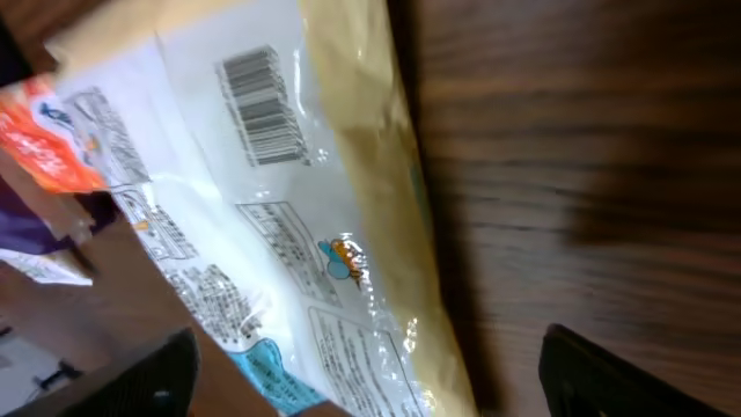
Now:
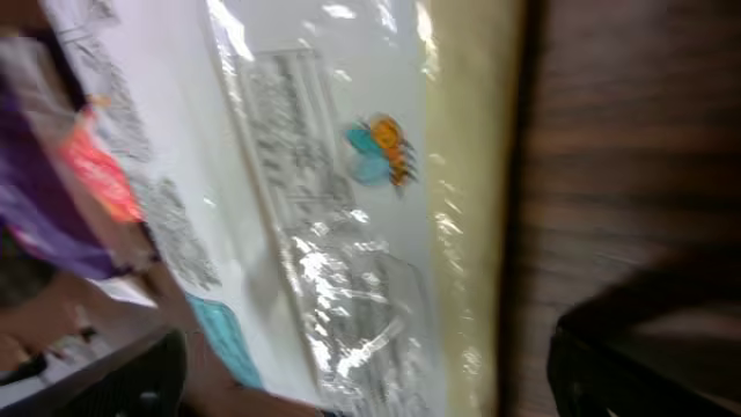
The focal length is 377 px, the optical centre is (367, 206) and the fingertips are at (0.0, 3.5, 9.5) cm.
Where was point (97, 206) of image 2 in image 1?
[29, 178]
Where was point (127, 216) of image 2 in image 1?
[65, 188]
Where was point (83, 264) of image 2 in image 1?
[17, 238]
